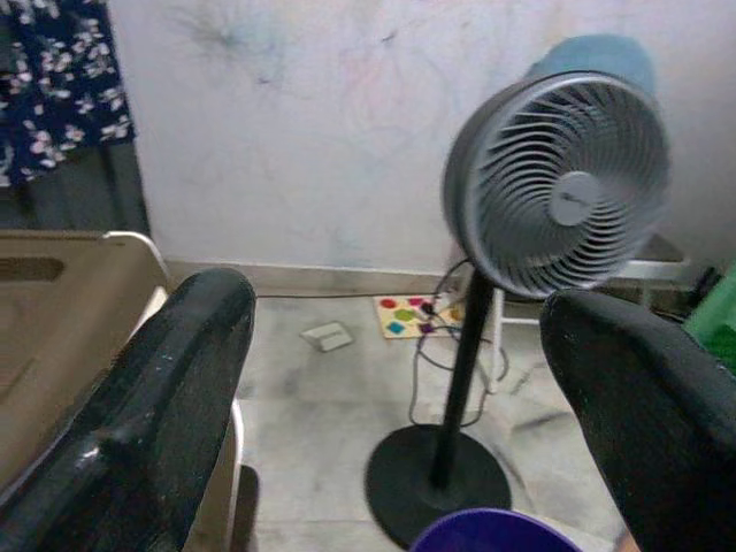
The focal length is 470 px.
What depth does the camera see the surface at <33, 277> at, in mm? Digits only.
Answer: 274
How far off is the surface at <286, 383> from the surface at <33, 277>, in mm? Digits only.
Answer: 858
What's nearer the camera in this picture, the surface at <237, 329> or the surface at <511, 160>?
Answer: surface at <237, 329>
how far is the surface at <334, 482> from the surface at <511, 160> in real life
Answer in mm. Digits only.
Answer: 705
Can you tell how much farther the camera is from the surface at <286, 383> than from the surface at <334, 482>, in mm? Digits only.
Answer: 186
